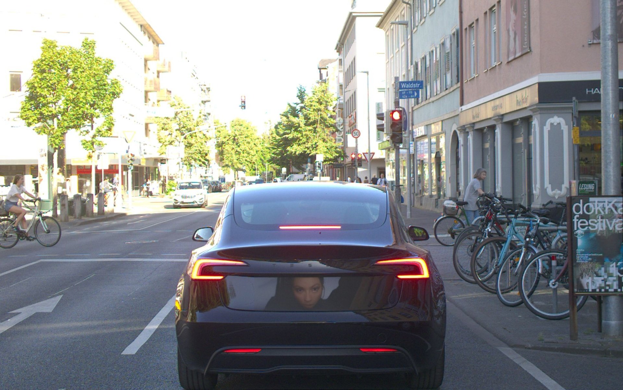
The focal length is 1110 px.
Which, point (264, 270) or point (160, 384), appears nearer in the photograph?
point (264, 270)

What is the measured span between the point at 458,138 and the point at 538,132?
43.1ft

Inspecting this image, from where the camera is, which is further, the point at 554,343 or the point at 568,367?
the point at 554,343

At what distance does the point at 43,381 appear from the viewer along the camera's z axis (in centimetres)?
832

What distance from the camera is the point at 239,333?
6.90 metres

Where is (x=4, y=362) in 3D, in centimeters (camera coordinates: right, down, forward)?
(-251, 140, 914)

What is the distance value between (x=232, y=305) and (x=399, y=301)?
1.05 m

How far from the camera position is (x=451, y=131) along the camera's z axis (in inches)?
1827

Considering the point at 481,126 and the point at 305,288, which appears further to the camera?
the point at 481,126

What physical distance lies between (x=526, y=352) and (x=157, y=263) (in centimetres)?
1062

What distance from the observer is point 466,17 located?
42.3 metres

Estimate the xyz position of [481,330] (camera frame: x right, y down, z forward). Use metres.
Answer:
(1.69, 1.36, 10.94)

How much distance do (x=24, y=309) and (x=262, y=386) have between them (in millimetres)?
6031

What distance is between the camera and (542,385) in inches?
316

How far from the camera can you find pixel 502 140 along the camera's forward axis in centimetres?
3626

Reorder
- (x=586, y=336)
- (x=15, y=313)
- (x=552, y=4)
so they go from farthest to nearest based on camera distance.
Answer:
(x=552, y=4)
(x=15, y=313)
(x=586, y=336)

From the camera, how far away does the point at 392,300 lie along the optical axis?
22.5 ft

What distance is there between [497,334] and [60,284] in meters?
7.40

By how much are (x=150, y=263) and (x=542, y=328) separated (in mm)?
9760

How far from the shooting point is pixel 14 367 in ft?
29.2

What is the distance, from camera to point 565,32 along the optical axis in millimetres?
28320

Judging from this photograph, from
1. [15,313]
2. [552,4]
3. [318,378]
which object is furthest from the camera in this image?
[552,4]

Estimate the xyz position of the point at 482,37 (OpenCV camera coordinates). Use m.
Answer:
(6.10, -5.36, 39.26)
